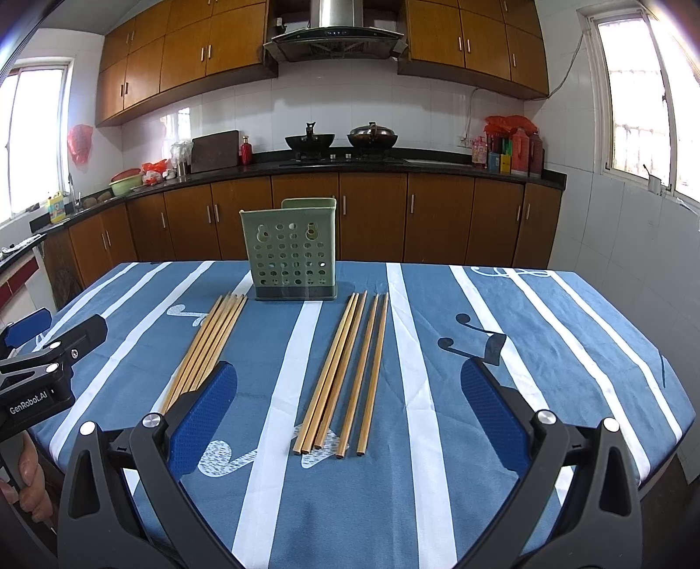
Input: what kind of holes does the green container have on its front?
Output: it has rows of small round holes, with a couple of larger openings near the top.
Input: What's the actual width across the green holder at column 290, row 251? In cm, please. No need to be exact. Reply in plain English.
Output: From the image, the width of the green holder at column 290, row 251 is estimated at 13cm.
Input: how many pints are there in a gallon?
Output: there are 8 pints in a gallon.
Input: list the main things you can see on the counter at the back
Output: two dark pans, a dark board, bottles, red plastic bags
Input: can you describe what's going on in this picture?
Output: a gripper with blue pads is held over a cloth-covered table in a kitchen, where chopsticks lie in two groups near a green container. behind it there are brown cabinets, a dark counter with a stove and a range hood, and bright windows on both sides.
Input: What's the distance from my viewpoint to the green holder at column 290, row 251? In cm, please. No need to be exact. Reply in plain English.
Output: Seen from the camera, the green holder at column 290, row 251 lies at a depth of 38cm.
